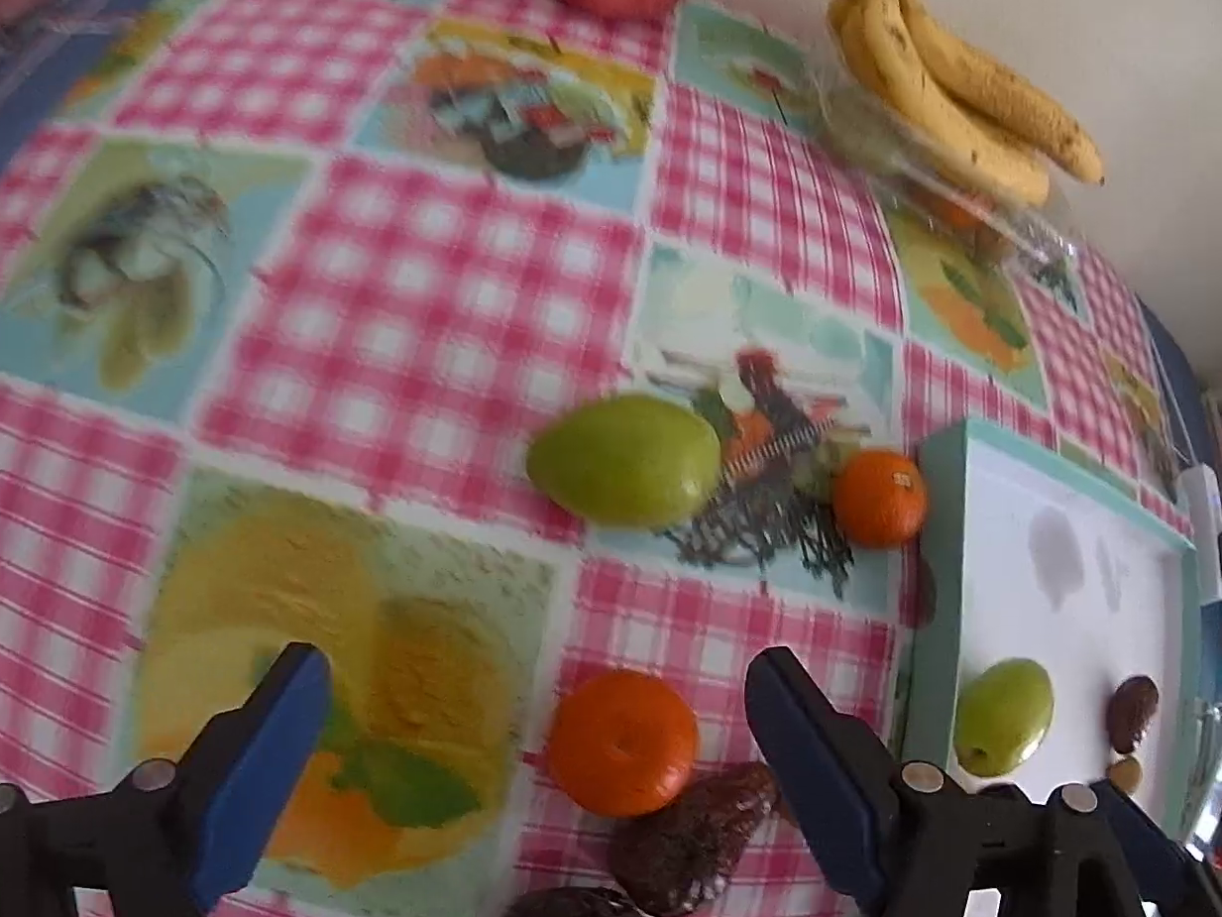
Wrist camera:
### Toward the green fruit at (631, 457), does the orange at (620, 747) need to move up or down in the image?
up

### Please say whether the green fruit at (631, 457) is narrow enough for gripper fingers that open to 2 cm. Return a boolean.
false

